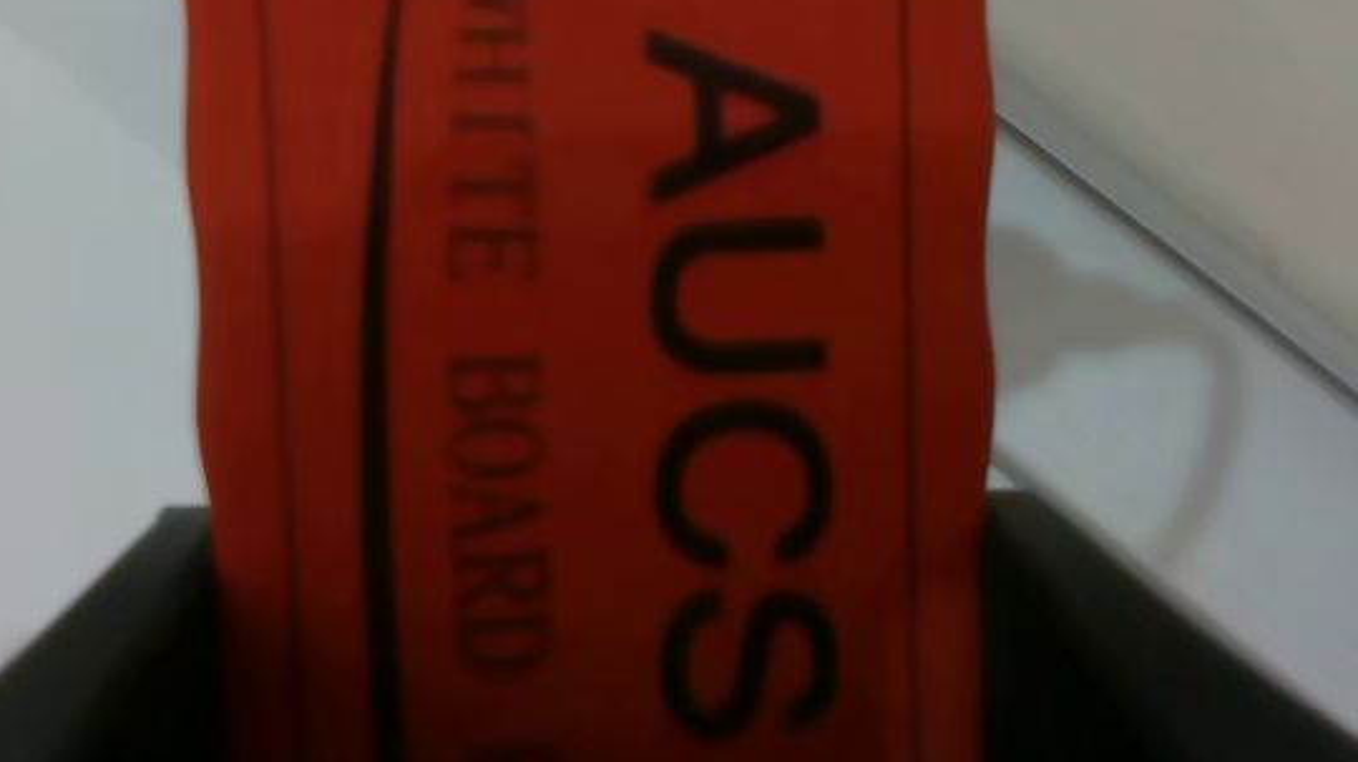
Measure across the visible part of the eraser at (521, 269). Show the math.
Actual size ≈ 5.0 cm
Opposite edges: (197, 269), (984, 269)
Size in the image = 984 − 197 = 787 px
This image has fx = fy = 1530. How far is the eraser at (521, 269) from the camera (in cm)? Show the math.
Distance = focal length × actual size / size in the image = 1530 × 5.0 / 787 = 9.7 cm
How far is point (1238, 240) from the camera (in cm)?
26.2
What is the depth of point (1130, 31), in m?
0.265
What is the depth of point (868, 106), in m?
0.098
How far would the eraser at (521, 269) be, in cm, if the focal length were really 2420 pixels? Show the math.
Distance = focal length × actual size / size in the image = 2420 × 5.0 / 787 = 15.4 cm
